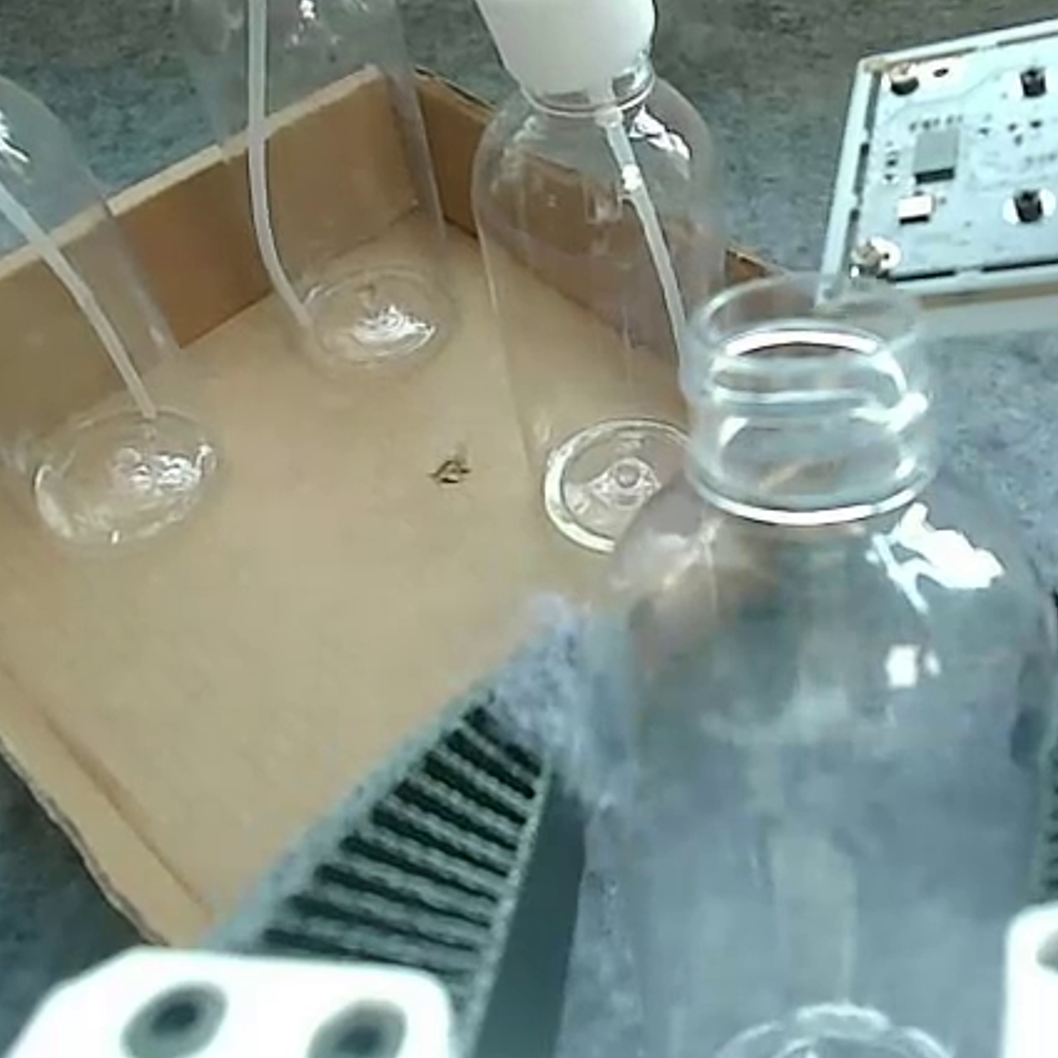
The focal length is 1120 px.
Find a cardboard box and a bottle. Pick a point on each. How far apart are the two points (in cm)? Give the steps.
Cardboard box: pixel (190, 693), depth ~ 21.7 cm
Bottle: pixel (285, 6), depth ~ 20.5 cm
Difference across the image ~ 12.9 cm
Depth difference = 21.7 - 20.5 = 1.2 cm
Straight-line distance = sqrt(difference across the image**2 + depth difference**2) = sqrt(12.9**2 + 1.2**2) = 13.0 cm
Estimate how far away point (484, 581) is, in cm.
23.2
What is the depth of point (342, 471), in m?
0.250
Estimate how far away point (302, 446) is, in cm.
25.4
